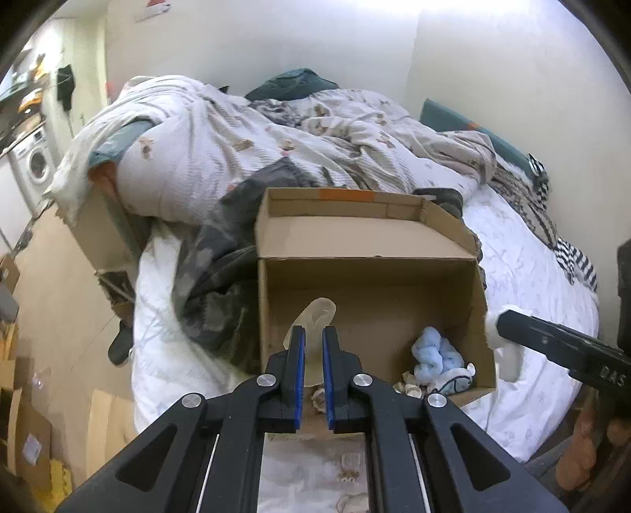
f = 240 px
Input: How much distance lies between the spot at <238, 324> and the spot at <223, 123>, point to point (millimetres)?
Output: 531
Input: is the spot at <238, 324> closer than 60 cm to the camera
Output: yes
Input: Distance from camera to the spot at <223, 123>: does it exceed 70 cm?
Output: no
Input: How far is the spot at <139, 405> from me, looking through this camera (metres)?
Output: 0.242
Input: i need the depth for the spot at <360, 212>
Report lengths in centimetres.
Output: 42.2
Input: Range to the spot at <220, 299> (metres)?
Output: 0.311
